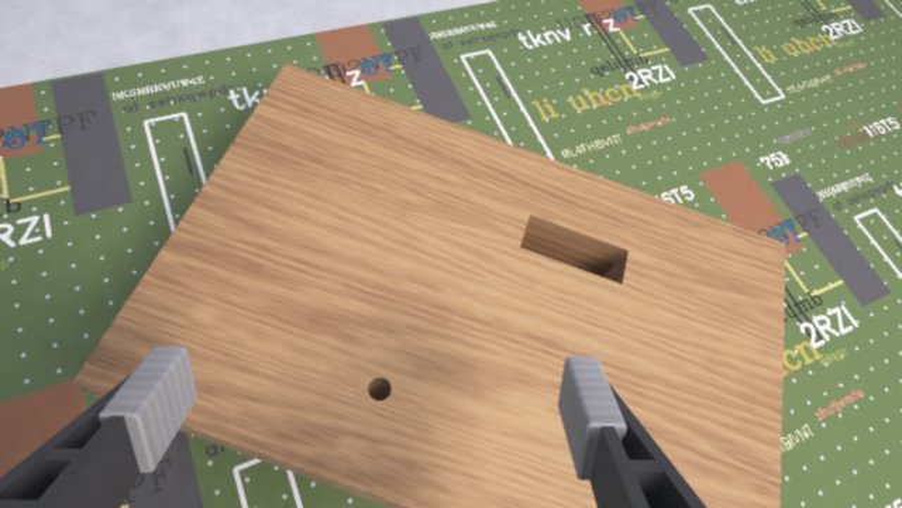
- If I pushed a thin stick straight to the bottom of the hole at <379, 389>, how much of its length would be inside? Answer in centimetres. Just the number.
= 1.1
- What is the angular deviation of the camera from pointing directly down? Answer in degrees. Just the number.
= 28
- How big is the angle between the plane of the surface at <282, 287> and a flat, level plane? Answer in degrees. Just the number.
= 0
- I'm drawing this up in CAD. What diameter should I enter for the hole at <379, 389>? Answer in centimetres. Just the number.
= 0.7
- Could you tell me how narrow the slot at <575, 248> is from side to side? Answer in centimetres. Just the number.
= 1.4
